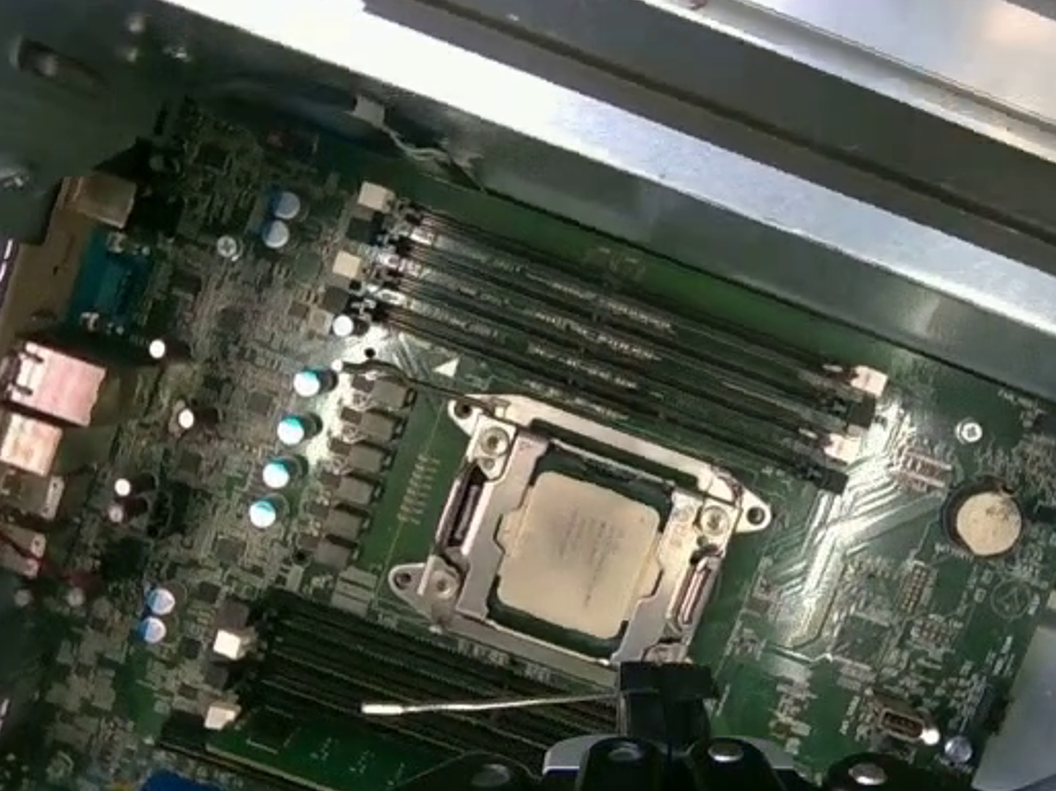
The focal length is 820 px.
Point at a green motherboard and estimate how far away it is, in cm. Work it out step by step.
Location: (861, 615)
Endpoints: (71, 477), (1013, 682)
Span in the image = sqrt((1013 - 71)**2 + (682 - 477)**2) = 964 px
Real span ~ 29.7 cm
Depth = focal length * real span / span in the image = 820 * 29.7 / 964 = 25.3 cm
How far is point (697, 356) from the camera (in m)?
0.247
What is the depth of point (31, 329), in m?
0.223
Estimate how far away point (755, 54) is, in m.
0.093
